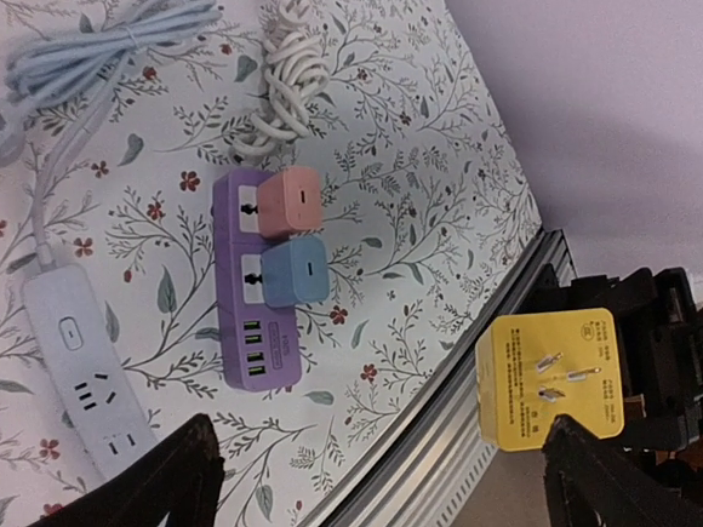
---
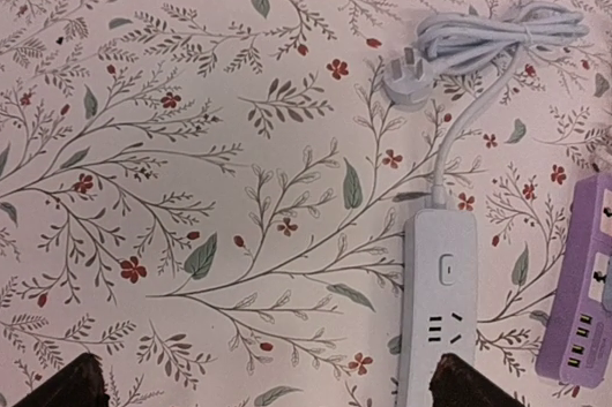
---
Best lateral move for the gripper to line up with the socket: right.
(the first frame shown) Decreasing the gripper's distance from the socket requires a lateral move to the left.
